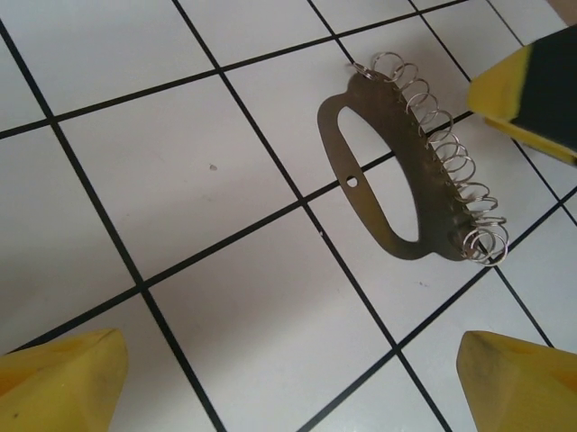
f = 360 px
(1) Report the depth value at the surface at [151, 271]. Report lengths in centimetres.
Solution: 17.6 cm.
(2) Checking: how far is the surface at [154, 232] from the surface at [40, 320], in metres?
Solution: 0.062 m.
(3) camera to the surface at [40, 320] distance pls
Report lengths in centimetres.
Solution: 15.5 cm.
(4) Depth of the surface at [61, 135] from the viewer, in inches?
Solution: 7.2 in.
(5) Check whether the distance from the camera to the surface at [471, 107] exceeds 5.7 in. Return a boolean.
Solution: True
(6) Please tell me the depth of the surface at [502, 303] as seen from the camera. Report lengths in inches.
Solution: 9.2 in.
